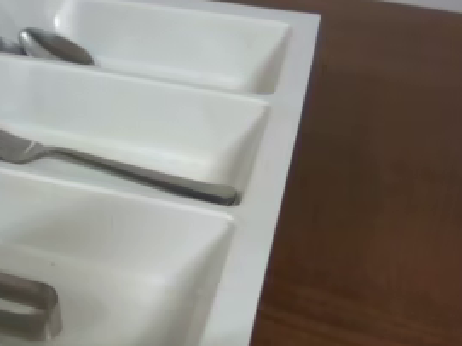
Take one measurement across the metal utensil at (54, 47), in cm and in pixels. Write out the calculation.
Real size ≈ 5.5 cm
Endpoints: (18, 38), (91, 56)
Size in pixels = √((91 − 18)² + (56 − 38)²) = 75 px
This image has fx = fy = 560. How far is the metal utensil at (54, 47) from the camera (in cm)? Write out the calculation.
Distance = focal length × real size / size in pixels = 560 × 5.5 / 75 = 41.1 cm
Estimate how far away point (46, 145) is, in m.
0.361
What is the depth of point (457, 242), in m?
0.310
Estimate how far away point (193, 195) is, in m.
0.327
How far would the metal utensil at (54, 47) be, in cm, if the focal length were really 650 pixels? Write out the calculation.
Distance = focal length × real size / size in pixels = 650 × 5.5 / 75 = 47.7 cm
